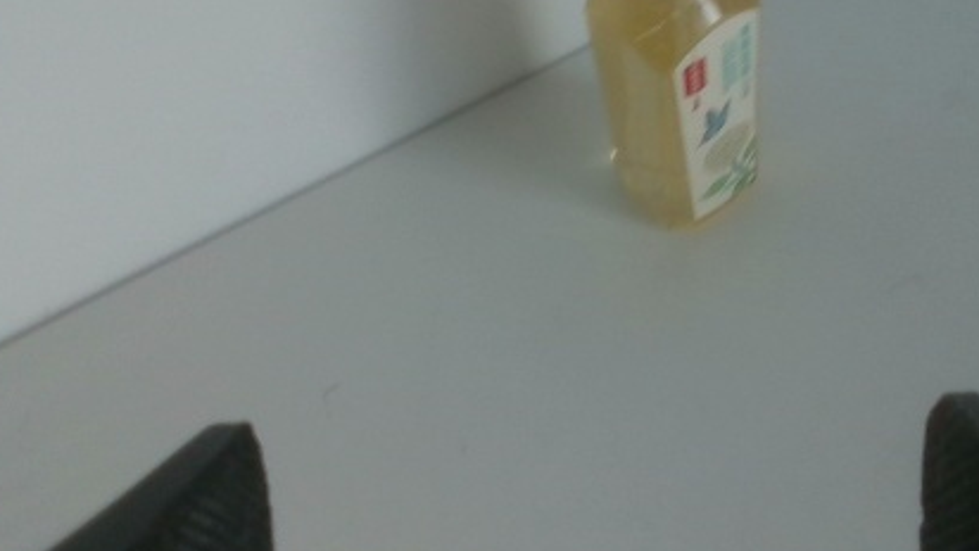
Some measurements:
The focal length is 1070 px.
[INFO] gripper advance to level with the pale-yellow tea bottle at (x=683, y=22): 30.2 centimetres.
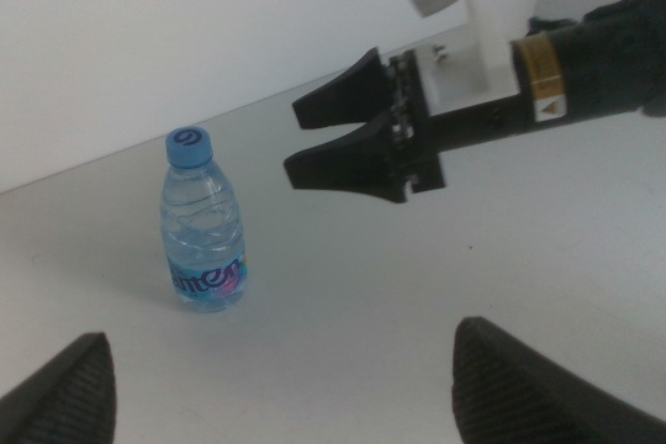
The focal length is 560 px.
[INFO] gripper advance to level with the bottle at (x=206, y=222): 28.5 centimetres.
